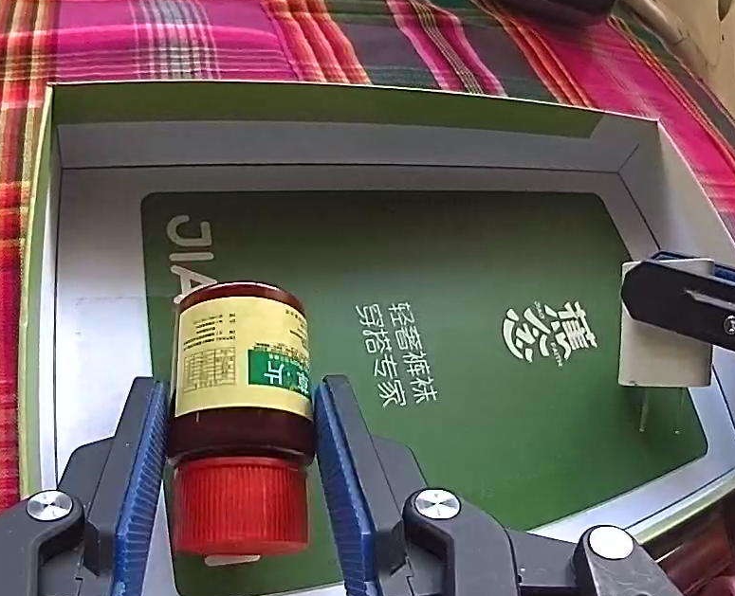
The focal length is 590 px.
- the spot at pixel <644, 175> vs the spot at pixel <251, 306> nearer: The spot at pixel <251, 306>.
- the spot at pixel <108, 233> vs the spot at pixel <645, 75> nearer: The spot at pixel <108, 233>.
- the spot at pixel <490, 500> vs the spot at pixel <247, 52> nearer: The spot at pixel <490, 500>.
- the spot at pixel <296, 410> camera depth: 11.5 cm.
